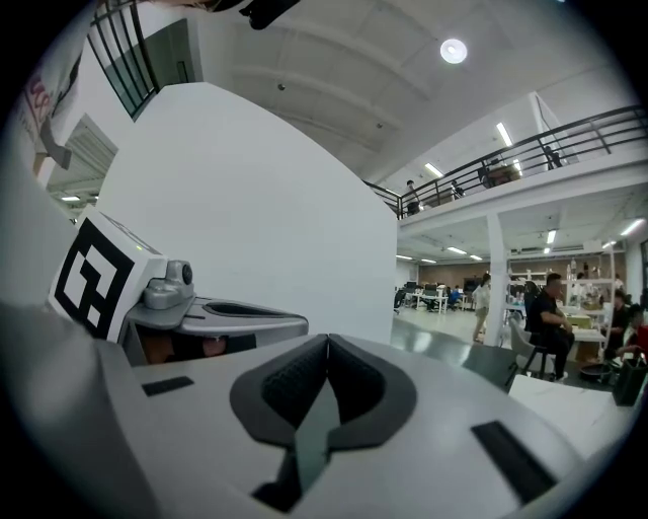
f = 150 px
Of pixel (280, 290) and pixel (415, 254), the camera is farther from pixel (415, 254).
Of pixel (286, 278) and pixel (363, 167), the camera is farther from pixel (363, 167).
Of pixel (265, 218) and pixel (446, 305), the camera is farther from pixel (446, 305).
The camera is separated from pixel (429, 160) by 16 feet.
